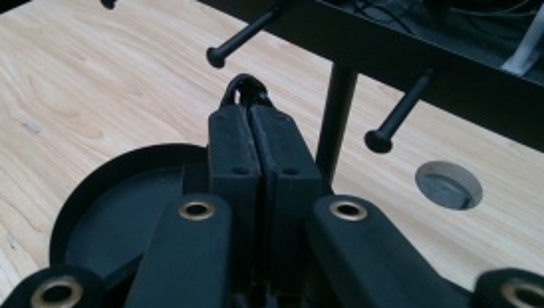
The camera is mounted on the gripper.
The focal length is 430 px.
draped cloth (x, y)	Draped cloth not found.
